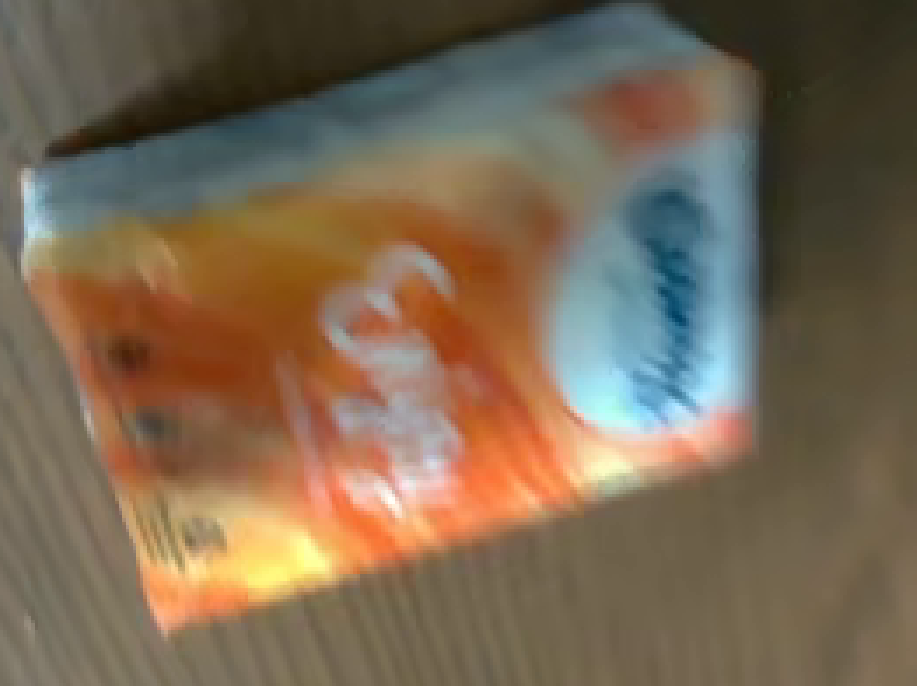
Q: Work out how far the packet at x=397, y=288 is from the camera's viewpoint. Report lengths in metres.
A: Depth: 0.107m.
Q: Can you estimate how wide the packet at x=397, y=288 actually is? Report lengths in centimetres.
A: That'd be about 6.8cm.
